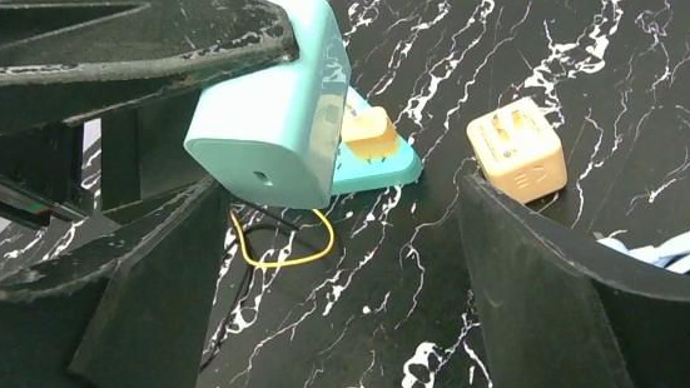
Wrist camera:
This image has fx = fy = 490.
how wide would u say the yellow plug @ (516, 147) is
(in cm) Approximately 5.8 cm
